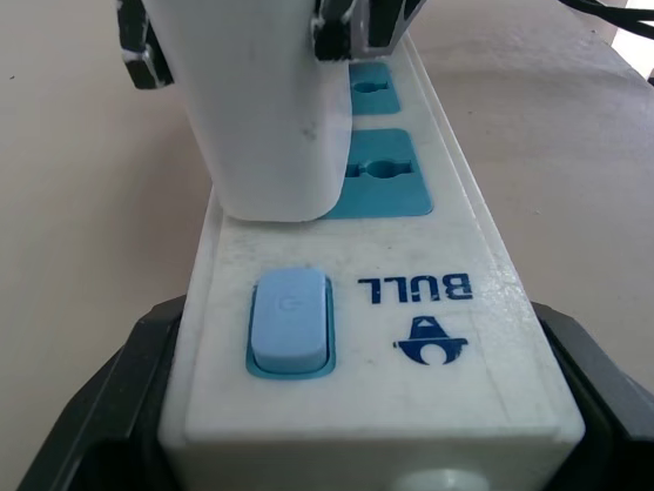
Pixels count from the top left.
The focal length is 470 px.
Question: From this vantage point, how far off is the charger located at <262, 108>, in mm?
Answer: 67 millimeters.

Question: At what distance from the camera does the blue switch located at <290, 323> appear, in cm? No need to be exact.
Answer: 7 centimeters.

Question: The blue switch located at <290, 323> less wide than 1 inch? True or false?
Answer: True.

